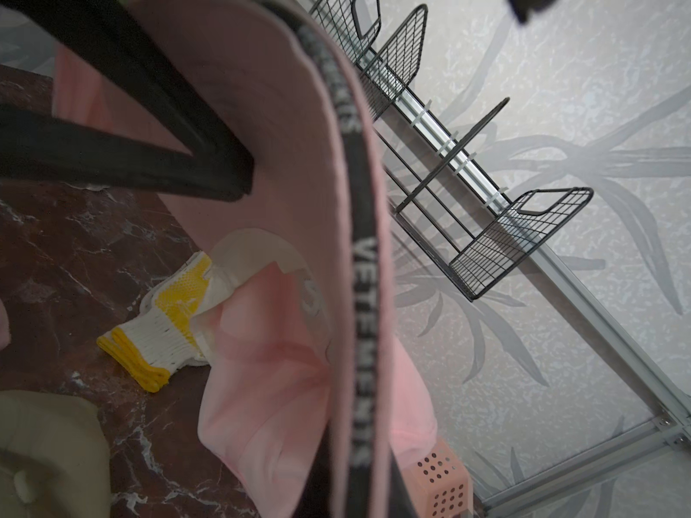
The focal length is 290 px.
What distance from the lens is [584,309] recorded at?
0.46 m

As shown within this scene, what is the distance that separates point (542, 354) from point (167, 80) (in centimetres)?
64.8

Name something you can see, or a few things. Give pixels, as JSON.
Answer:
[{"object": "black sweatband", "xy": [362, 314]}]

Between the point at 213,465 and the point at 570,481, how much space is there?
639 mm

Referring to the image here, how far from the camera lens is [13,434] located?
0.563 ft

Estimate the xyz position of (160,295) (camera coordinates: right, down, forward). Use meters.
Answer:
(-0.238, 0.045, 0.381)

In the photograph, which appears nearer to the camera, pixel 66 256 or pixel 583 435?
pixel 66 256

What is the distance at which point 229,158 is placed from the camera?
3.62 inches

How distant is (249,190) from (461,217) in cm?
47.8

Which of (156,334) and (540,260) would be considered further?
(540,260)

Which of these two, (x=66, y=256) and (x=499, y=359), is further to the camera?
(x=499, y=359)

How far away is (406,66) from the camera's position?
479mm

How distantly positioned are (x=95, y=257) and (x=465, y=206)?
54.4 centimetres

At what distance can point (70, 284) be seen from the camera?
1.089 ft

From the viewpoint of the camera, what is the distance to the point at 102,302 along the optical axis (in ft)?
1.12

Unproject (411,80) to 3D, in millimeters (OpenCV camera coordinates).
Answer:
(100, -252, 440)

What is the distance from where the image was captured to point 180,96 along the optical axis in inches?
3.30

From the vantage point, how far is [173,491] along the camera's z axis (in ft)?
0.91
